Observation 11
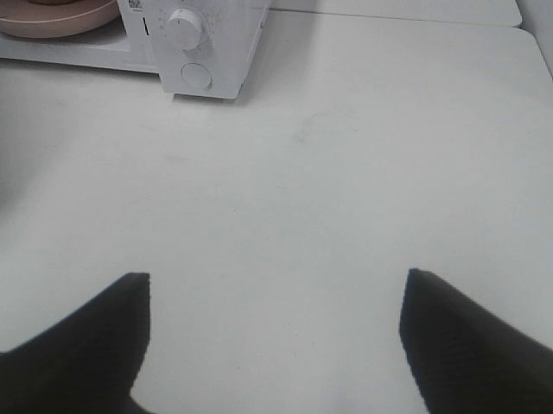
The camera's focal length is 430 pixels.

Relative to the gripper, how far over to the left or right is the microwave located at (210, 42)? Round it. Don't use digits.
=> six centimetres to the left
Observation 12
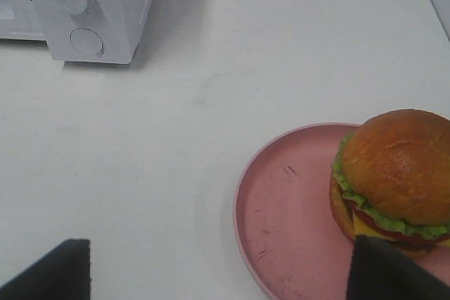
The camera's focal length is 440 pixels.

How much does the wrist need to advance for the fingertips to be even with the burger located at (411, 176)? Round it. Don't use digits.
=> eighteen centimetres
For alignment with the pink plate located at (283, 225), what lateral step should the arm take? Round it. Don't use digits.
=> six centimetres to the right
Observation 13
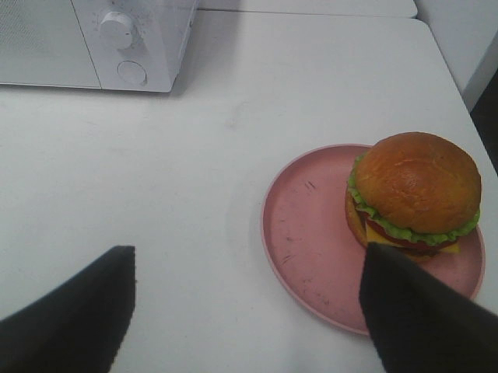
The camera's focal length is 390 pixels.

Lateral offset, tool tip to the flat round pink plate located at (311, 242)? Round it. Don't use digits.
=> seven centimetres to the right
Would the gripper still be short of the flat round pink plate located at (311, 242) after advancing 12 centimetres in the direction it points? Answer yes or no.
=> yes
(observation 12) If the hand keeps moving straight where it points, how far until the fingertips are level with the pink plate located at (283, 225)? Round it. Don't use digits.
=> twenty-four centimetres
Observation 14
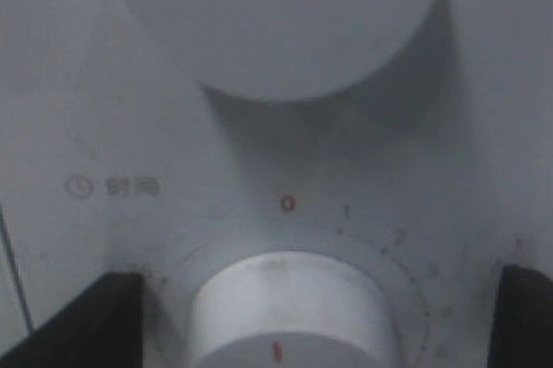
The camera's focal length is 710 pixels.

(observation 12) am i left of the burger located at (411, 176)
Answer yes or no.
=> yes
